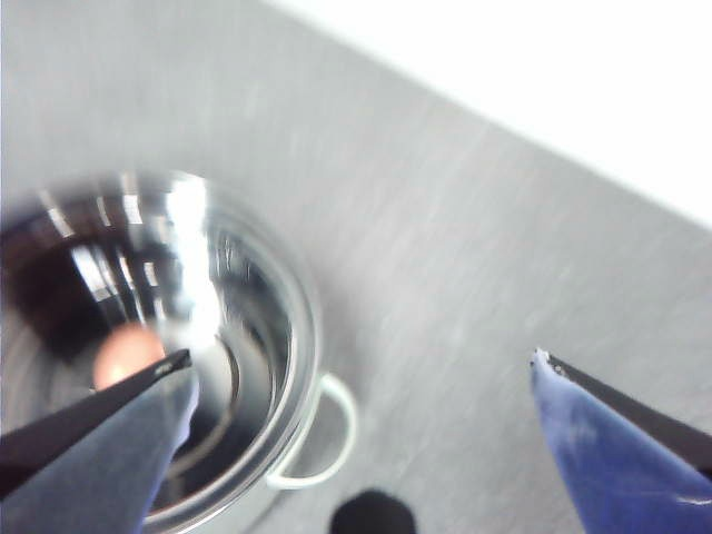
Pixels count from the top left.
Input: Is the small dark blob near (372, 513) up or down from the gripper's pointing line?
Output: Down.
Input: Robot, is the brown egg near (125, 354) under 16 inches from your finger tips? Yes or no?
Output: Yes.
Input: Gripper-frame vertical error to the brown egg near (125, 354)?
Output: 11.1 centimetres down.
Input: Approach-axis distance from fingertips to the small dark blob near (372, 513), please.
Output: 18.9 centimetres.
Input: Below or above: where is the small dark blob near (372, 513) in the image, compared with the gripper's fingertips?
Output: Below.
